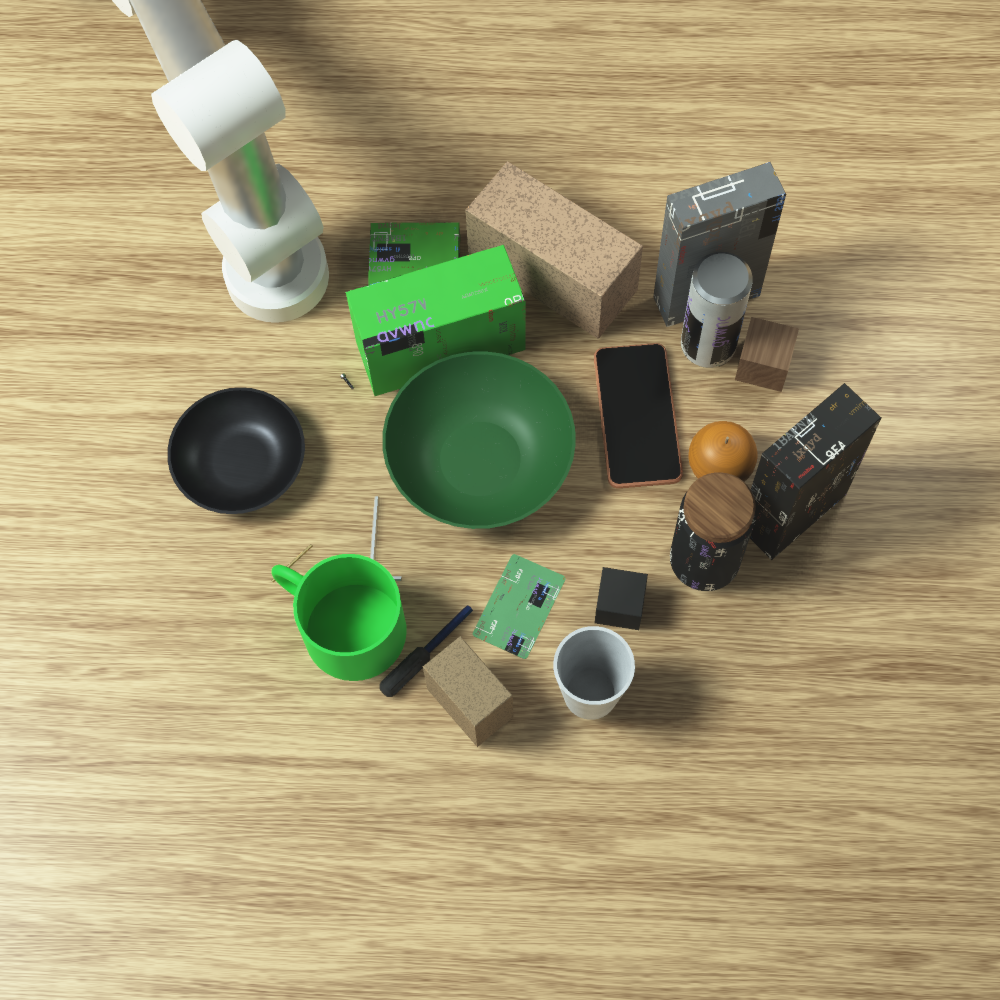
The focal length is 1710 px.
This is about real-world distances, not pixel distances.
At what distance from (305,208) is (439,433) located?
23.9cm

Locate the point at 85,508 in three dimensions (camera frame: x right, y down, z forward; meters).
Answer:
(-0.382, 0.008, 1.580)

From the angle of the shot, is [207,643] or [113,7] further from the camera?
[113,7]

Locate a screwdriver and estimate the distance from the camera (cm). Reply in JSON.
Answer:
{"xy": [418, 658], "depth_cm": 150.5}

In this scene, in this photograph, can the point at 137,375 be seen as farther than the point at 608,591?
Yes

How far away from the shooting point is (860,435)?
1407 mm

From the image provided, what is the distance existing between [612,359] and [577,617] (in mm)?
255

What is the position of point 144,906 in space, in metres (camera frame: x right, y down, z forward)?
(-0.300, 0.343, 1.446)

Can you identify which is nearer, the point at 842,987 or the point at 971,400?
the point at 842,987

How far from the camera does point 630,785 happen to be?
1477mm

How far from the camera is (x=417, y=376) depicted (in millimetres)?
1568

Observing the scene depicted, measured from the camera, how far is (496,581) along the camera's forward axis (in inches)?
60.93

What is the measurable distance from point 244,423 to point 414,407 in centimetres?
16.2

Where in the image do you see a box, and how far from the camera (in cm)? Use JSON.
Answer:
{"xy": [717, 227], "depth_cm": 149.0}

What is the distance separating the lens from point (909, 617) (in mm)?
1529

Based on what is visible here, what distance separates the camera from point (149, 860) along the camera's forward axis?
4.791 ft

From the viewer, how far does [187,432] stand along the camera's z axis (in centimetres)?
158.6

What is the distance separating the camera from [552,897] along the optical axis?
1443 millimetres

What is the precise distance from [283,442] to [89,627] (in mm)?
243
